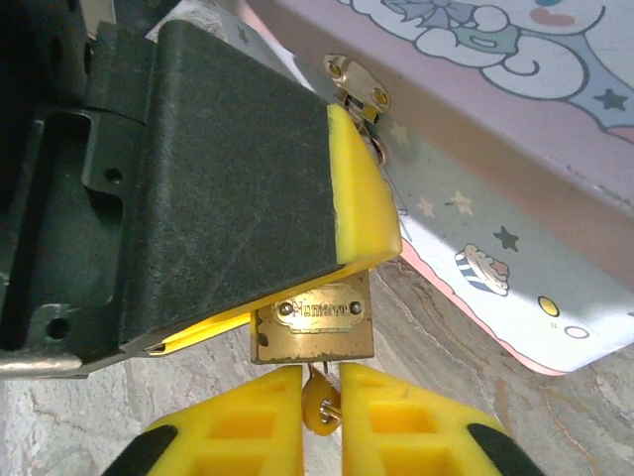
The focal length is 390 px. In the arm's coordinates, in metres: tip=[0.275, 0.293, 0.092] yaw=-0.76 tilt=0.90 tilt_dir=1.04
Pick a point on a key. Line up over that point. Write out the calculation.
Key: pixel (317, 405)
Where the gripper would land: (322, 385)
Offset right in the picture: about 0.000 m
Offset up in the picture: about -0.006 m
Picture right, in the arm's axes = (cos(yaw), sin(yaw)) = (cos(-0.76), sin(-0.76)) = (0.725, -0.689)
Picture up, in the arm's axes = (-sin(yaw), cos(yaw)) = (0.689, 0.725)
Move = offset right * picture right + offset up * picture up = 0.000 * (0.725, -0.689) + (-0.006) * (0.689, 0.725) = (-0.004, -0.004) m
Goal = tip + move = (0.275, 0.293) + (-0.004, -0.004) = (0.271, 0.289) m
Length of the move = sqrt((-0.004)^2 + (-0.004)^2) = 0.006 m
Lined up before the move (within 0.02 m)? 0.006 < 0.02, so yes
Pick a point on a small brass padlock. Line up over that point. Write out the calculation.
Small brass padlock: pixel (312, 322)
Where the gripper would land: (322, 385)
Offset right in the picture: about 0.000 m
Offset up in the picture: about 0.013 m
Picture right, in the arm's axes = (cos(yaw), sin(yaw)) = (cos(-0.76), sin(-0.76)) = (0.725, -0.689)
Picture up, in the arm's axes = (-sin(yaw), cos(yaw)) = (0.689, 0.725)
Move = offset right * picture right + offset up * picture up = 0.000 * (0.725, -0.689) + 0.013 * (0.689, 0.725) = (0.009, 0.009) m
Goal = tip + move = (0.275, 0.293) + (0.009, 0.009) = (0.284, 0.302) m
Length of the move = sqrt(0.009^2 + 0.009^2) = 0.013 m
Lined up before the move (within 0.02 m)? 0.013 < 0.02, so yes
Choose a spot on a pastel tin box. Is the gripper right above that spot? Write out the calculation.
Pastel tin box: pixel (495, 149)
Where the gripper would land: (322, 385)
Offset right in the picture: about 0.043 m
Offset up in the picture: about 0.041 m
Picture right, in the arm's axes = (cos(yaw), sin(yaw)) = (cos(-0.76), sin(-0.76)) = (0.725, -0.689)
Picture up, in the arm's axes = (-sin(yaw), cos(yaw)) = (0.689, 0.725)
Move = offset right * picture right + offset up * picture up = 0.043 * (0.725, -0.689) + 0.041 * (0.689, 0.725) = (0.059, 0.000) m
Goal = tip + move = (0.275, 0.293) + (0.059, 0.000) = (0.334, 0.293) m
Length of the move = sqrt(0.059^2 + 0.000^2) = 0.059 m
Lined up (within 0.02 m)? 0.059 >= 0.02, so no
